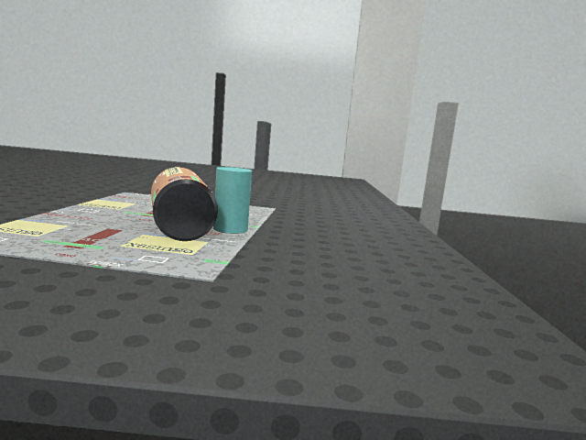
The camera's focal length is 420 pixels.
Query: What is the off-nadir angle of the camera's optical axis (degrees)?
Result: 78
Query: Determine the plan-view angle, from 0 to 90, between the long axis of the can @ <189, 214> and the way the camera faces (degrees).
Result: 20
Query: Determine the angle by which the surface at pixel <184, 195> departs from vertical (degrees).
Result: 0
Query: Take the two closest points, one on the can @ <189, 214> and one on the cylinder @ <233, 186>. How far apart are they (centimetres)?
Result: 0.5
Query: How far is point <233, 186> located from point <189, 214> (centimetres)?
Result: 6.9
